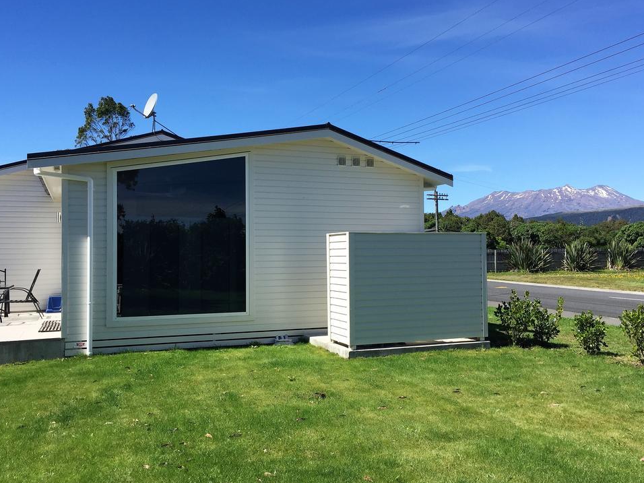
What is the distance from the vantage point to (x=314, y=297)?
963 centimetres

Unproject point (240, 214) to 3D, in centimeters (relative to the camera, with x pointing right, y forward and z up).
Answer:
(-147, 914, 48)

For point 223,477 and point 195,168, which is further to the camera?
point 195,168

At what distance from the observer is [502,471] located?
373 centimetres

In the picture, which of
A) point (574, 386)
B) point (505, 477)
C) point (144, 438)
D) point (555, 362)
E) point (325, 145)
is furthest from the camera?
point (325, 145)

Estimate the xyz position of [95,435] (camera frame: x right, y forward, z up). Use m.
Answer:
(-2.03, 4.52, -1.73)

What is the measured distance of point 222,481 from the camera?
3.60 metres

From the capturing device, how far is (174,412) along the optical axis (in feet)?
17.0

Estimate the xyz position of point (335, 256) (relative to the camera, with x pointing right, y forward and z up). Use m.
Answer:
(0.23, 8.59, -0.26)

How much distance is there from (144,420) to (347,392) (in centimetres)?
228

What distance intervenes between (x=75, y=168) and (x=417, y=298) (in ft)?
19.7

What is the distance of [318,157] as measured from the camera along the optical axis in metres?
9.69

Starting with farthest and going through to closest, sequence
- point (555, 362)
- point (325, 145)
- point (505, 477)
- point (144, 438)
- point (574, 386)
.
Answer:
point (325, 145)
point (555, 362)
point (574, 386)
point (144, 438)
point (505, 477)

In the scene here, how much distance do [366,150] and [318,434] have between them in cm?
637

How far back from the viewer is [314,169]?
9.67 meters

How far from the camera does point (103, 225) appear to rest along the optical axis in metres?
8.35

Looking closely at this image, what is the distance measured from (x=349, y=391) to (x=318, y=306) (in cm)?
373

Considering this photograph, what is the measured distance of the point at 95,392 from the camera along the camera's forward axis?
5.97m

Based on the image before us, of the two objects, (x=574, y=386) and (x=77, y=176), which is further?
(x=77, y=176)

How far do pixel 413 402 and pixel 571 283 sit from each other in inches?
889

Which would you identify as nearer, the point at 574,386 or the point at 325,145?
the point at 574,386

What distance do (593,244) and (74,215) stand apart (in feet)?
146

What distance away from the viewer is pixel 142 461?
3.93 metres
